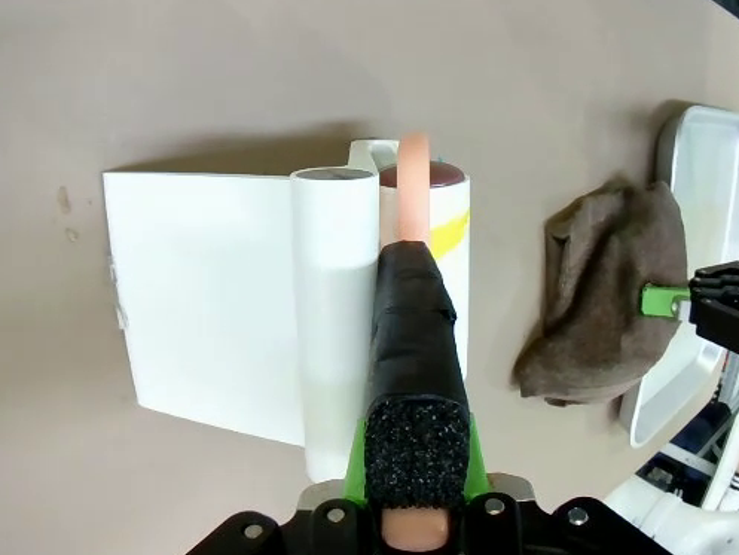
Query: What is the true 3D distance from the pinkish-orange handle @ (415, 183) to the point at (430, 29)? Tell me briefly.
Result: Taking depth into account, the pinkish-orange handle @ (415, 183) and the point at (430, 29) are 13.5 cm apart.
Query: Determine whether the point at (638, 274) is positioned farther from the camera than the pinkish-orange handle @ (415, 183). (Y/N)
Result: Y.
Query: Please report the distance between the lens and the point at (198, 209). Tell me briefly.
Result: Seen from the camera, the point at (198, 209) lies at a depth of 18.1 cm.
